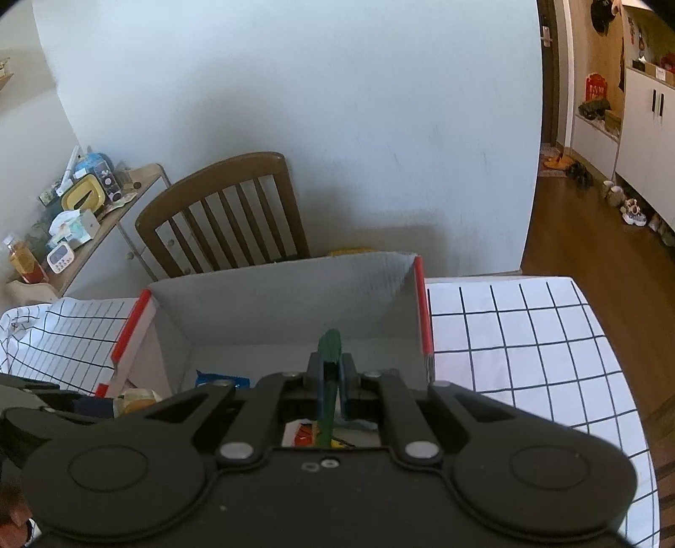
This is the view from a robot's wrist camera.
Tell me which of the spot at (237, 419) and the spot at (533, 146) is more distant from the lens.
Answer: the spot at (533, 146)
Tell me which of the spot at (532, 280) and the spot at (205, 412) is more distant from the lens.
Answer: the spot at (532, 280)
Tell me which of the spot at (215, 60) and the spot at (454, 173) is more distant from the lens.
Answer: the spot at (454, 173)
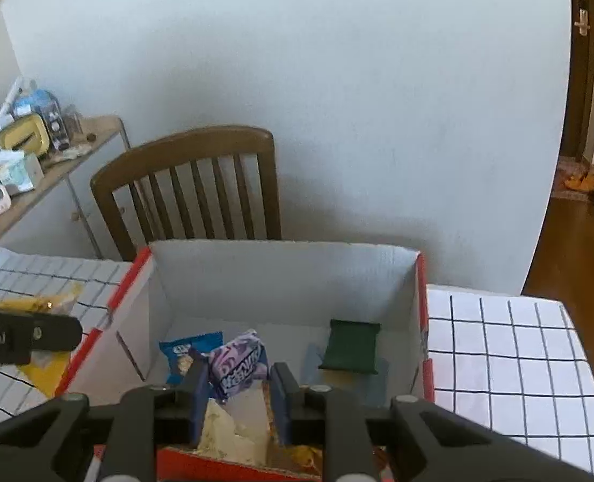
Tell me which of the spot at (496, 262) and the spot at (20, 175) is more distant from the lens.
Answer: the spot at (496, 262)
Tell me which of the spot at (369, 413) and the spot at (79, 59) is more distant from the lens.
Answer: the spot at (79, 59)
